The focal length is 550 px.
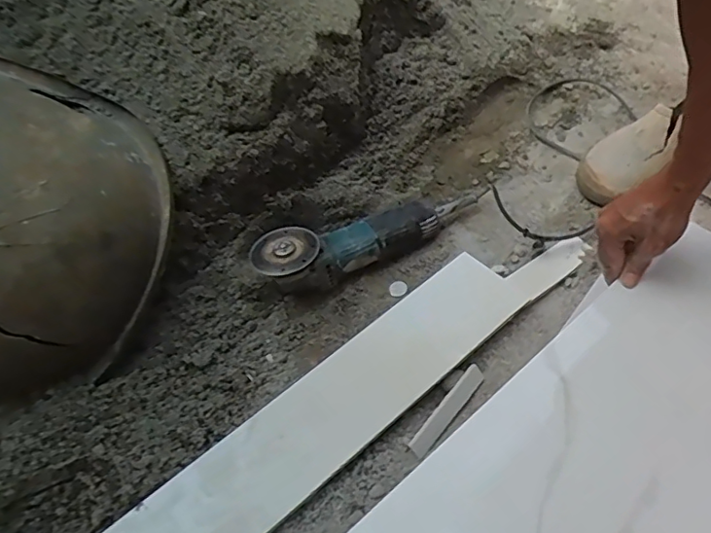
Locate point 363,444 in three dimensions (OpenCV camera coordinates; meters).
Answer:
(0.009, 0.192, 0.594)

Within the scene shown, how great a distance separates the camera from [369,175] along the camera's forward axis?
2.858ft

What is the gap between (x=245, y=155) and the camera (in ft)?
2.432

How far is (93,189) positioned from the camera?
622 millimetres

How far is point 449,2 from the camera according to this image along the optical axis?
1.024 m

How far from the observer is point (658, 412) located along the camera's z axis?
0.502 metres

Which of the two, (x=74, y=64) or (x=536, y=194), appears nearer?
(x=74, y=64)

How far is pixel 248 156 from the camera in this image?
74.3cm

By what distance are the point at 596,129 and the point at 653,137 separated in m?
0.158

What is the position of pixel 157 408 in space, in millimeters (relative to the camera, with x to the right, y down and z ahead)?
(-237, 171, 679)

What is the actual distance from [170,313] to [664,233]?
59.7 cm

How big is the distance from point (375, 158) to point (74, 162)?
1.422 ft

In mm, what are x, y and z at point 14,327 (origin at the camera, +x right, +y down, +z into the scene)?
(-349, 62, 592)

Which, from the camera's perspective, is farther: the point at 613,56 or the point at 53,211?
the point at 613,56

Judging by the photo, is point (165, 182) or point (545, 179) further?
point (545, 179)

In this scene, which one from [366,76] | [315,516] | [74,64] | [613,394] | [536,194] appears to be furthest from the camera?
[366,76]

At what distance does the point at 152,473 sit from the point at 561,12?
44.19 inches

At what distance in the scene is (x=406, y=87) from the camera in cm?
93.7

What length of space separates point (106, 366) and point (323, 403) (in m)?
0.266

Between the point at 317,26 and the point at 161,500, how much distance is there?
0.628 metres

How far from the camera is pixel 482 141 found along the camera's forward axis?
3.002ft

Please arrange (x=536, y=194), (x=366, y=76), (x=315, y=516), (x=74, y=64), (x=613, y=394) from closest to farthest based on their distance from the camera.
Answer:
(x=613, y=394), (x=315, y=516), (x=74, y=64), (x=536, y=194), (x=366, y=76)

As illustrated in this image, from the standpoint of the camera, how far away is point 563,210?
789 millimetres
